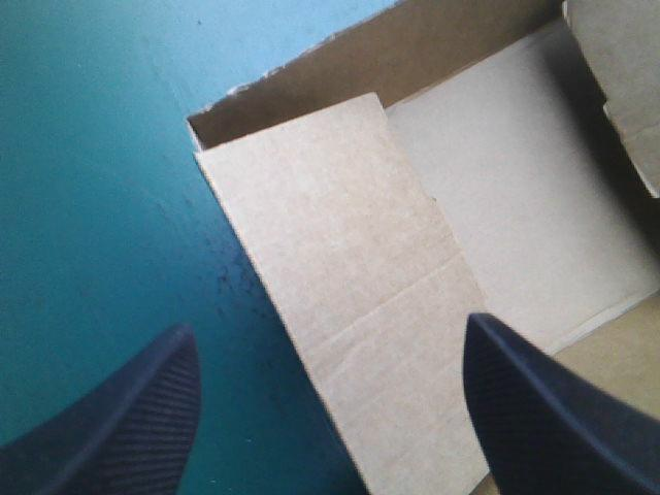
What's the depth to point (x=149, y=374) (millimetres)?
91
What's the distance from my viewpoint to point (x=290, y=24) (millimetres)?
323
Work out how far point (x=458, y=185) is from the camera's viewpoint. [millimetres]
315
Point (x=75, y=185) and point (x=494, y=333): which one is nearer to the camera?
point (x=494, y=333)
